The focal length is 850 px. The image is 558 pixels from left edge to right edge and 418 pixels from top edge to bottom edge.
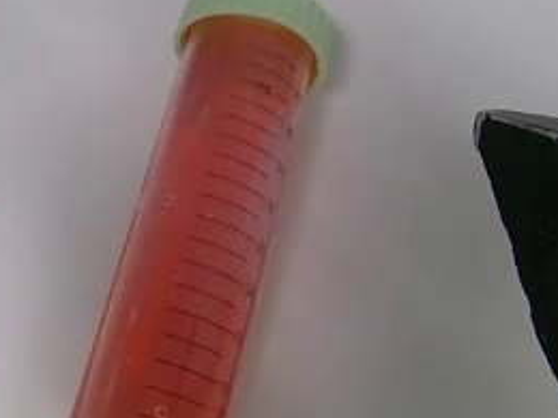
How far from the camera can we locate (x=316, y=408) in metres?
0.166

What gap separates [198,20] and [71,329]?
0.068 meters

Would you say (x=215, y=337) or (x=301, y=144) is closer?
(x=215, y=337)

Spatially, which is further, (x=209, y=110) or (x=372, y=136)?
(x=372, y=136)

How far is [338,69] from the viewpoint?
0.200m

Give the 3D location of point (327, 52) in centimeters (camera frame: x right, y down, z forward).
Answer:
(1.0, -3.4, 18.3)

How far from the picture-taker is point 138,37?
0.644 ft

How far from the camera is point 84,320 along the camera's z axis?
166mm

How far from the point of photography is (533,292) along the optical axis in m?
0.098

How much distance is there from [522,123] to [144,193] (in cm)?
8.0

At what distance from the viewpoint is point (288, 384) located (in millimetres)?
167

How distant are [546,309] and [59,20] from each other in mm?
140

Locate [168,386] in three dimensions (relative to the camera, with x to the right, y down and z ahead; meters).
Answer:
(-0.018, 0.029, 0.140)

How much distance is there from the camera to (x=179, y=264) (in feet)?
0.485

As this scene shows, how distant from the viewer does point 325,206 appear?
7.29 inches

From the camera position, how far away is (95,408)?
0.138 meters

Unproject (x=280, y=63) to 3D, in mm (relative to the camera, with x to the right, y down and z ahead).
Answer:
(0, -29, 171)

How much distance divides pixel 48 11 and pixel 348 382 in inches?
4.27

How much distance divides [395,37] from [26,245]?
9.9 centimetres

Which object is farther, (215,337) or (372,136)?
(372,136)

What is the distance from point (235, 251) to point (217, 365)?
0.020 metres
